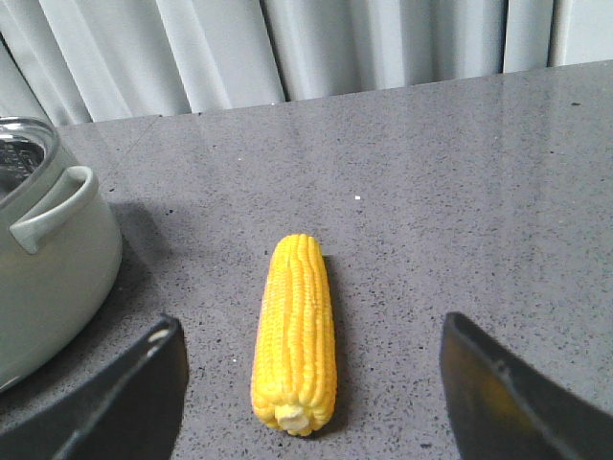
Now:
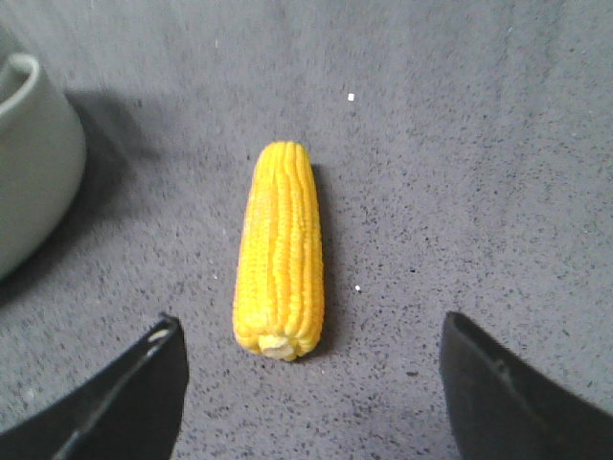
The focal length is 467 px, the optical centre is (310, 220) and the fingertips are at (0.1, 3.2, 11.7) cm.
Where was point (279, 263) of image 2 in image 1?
[293, 336]
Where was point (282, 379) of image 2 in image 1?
[298, 456]
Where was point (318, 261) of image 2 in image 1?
[330, 336]
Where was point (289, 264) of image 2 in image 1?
[303, 337]
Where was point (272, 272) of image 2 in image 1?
[287, 344]
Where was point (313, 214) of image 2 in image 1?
[324, 294]
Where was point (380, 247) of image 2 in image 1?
[389, 327]
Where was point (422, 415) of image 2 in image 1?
out of view
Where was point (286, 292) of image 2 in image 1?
[300, 362]
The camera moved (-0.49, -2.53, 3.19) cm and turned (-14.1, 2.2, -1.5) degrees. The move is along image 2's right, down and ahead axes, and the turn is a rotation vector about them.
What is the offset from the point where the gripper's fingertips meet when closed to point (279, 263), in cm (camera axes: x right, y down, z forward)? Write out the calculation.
Same point in image 1: (293, 336)
Lens distortion: small
Corrected for the turn = (293, 336) rotated by (14.1, -2.2, 1.5) degrees = (274, 218)
Shift in y = 218 - 263 = -45 px
Pixels from centre = 218 - 220 = -2 px
Depth = (focal length * move down - pixels from centre * move ahead) / shift = (467 * (-2.53) - (-2) * 3.19) / (-45) = (-1181.51 - (-6.38)) / (-45) = -1175.13 / (-45) = 26.1 cm
Right of the camera = (x - centre x) * depth / focal length = (279 - 310) * 26.1 / 467 = -1.7 cm
Down from the camera = (y - centre y) * depth / focal length = (263 - 220) * 26.1 / 467 = 2.4 cm
Offset = (right, down, depth) - fingertips = (-1.7, 2.4, 26.1) - (0.1, 3.2, 11.7) = (-1.8, -0.8, 14.4) cm
Between the fingers? no
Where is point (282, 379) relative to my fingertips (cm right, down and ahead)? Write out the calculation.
Same point in image 1: (298, 456)
Lens distortion: small
Corrected for the turn = (298, 456) rotated by (14.1, -2.2, 1.5) degrees = (277, 325)
Shift in y = 325 - 379 = -54 px
Pixels from centre = 325 - 220 = 105 px
Depth = (focal length * move down - pixels from centre * move ahead) / shift = (467 * (-2.53) - 105 * 3.19) / (-54) = (-1181.51 - 334.95) / (-54) = -1516.46 / (-54) = 28.1 cm
Right of the camera = (x - centre x) * depth / focal length = (282 - 310) * 28.1 / 467 = -1.7 cm
Down from the camera = (y - centre y) * depth / focal length = (379 - 220) * 28.1 / 467 = 9.6 cm
Offset = (right, down, depth) - fingertips = (-1.7, 9.6, 28.1) - (0.1, 3.2, 11.7) = (-1.8, 6.4, 16.4) cm
Between the fingers? no
